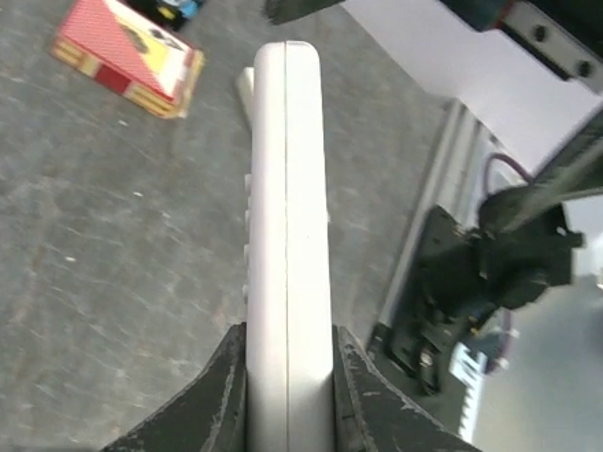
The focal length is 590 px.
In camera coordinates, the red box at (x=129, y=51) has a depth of 17 in.
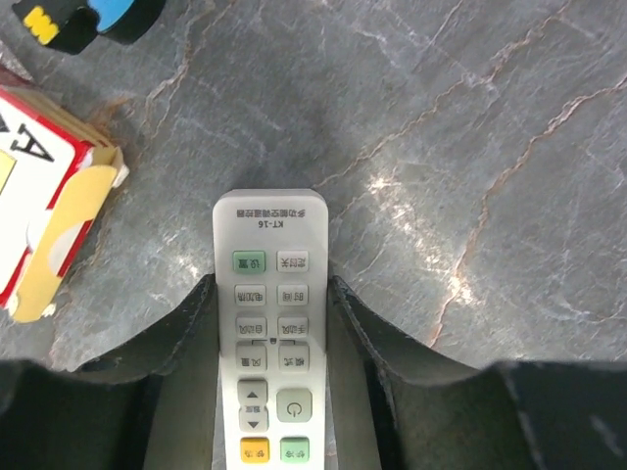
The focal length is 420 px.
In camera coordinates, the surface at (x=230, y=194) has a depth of 5 in.
